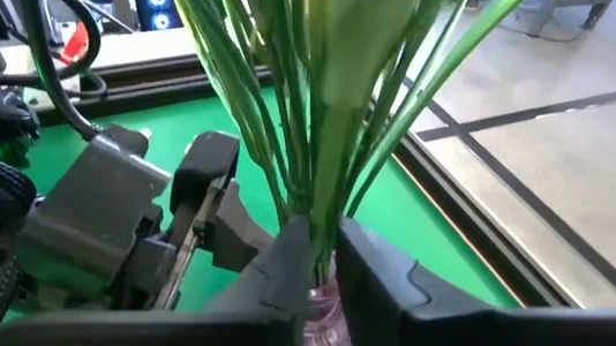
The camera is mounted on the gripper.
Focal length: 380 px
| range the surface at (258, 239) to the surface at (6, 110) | 14.7 cm |
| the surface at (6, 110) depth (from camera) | 18.6 cm |
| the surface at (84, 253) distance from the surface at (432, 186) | 30.2 cm |
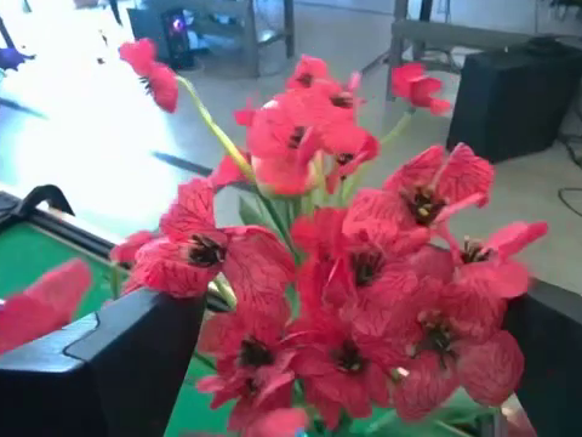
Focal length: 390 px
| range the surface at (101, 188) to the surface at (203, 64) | 182.6 cm |
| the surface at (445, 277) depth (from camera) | 8.8 cm |
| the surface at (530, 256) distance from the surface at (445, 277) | 189.0 cm |
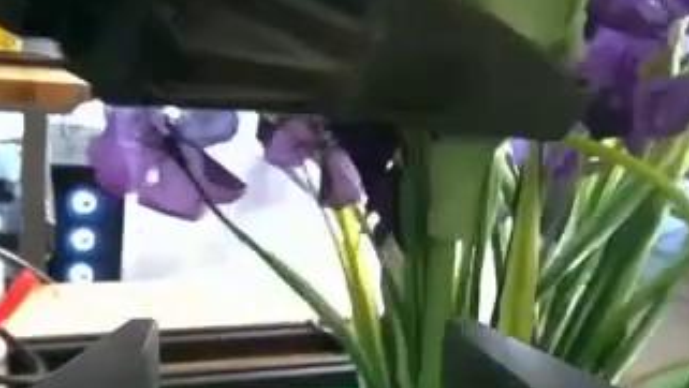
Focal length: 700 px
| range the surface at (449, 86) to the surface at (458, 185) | 2.1 cm |
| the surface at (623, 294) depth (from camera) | 16.1 cm |
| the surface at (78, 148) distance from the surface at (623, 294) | 198.9 cm |
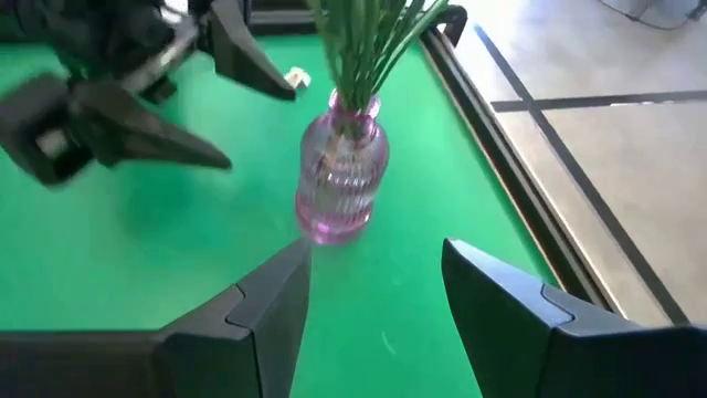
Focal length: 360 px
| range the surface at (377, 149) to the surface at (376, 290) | 11.9 cm |
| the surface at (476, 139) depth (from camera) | 39.7 cm |
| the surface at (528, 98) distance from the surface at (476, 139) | 165.9 cm |
